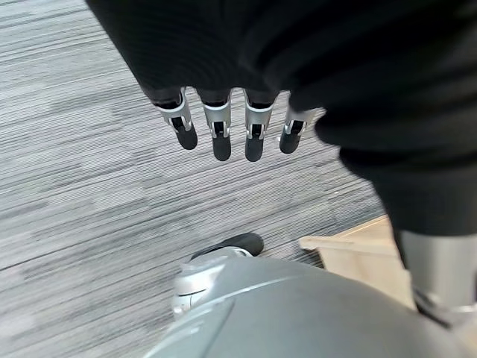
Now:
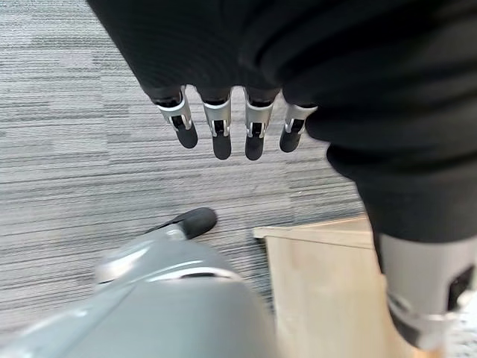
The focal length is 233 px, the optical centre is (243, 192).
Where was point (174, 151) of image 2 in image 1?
[206, 182]
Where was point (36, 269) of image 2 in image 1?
[105, 326]
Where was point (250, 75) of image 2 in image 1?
on the gripper
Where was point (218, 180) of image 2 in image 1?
[253, 200]
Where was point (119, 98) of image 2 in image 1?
[144, 144]
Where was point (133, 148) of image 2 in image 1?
[168, 188]
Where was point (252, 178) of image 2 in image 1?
[286, 190]
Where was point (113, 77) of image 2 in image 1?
[134, 125]
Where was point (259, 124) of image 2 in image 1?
on the gripper
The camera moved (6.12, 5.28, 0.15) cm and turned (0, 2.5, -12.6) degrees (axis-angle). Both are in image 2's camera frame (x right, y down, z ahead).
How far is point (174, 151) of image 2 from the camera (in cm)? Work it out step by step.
Match in image 1: (206, 182)
Lens distortion: small
Corrected for the turn = (206, 182) rotated by (0, -2.5, 12.6) degrees = (199, 173)
Disparity in x = 199 - 174 = 25 px
Pixels from centre = 199 - 243 = -44 px
Depth = (focal length × move right - pixels from centre × move ahead) / disparity = (233 × 6.12 - (-44) × 0.15) / 25 = (1425.96 - (-6.6)) / 25 = 1432.56 / 25 = 57.3 cm
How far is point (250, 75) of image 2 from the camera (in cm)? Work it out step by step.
Match in image 1: it moves with the camera, so can't triangulate
Estimated depth ≈ 7.7 cm
